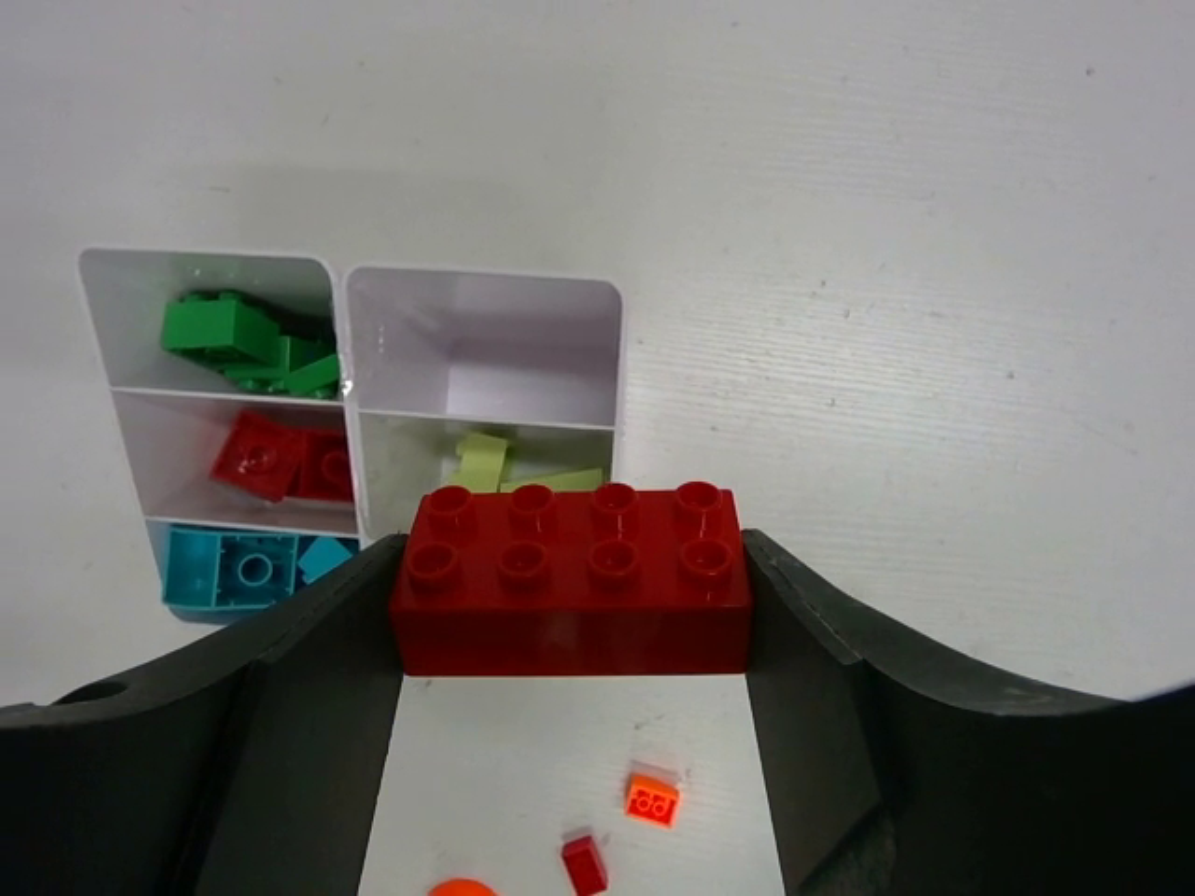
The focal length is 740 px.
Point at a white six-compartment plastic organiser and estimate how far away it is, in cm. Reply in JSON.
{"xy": [450, 353], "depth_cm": 36.9}
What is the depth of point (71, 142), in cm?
39.2
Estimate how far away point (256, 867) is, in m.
0.080
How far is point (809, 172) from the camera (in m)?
0.366
